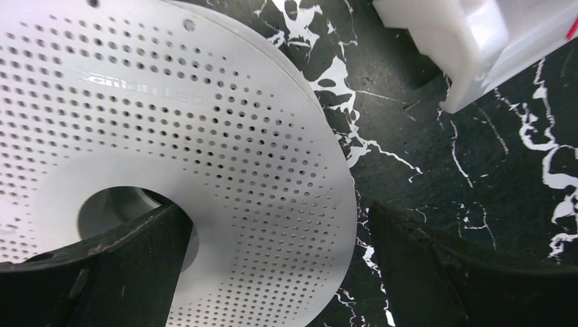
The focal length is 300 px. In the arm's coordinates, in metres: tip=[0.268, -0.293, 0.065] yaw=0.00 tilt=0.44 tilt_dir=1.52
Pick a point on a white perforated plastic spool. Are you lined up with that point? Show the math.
White perforated plastic spool: at (151, 103)
Going straight down, the gripper lands at: (278, 201)
Gap right in the picture: about -0.046 m
Gap up in the picture: about 0.055 m
Picture right, in the arm's axes = (cos(yaw), sin(yaw)) = (cos(0.00), sin(0.00)) = (1.000, 0.000)
Picture up, in the arm's axes = (-sin(yaw), cos(yaw)) = (0.000, 1.000)
Move = gap right * picture right + gap up * picture up = -0.046 * (1.000, 0.000) + 0.055 * (0.000, 1.000) = (-0.046, 0.055) m
New position = tip + move = (0.268, -0.293) + (-0.046, 0.055) = (0.222, -0.238) m
Length of the move = sqrt((-0.046)^2 + 0.055^2) = 0.072 m
Lined up (within 0.02 m)? 0.072 >= 0.02, so no
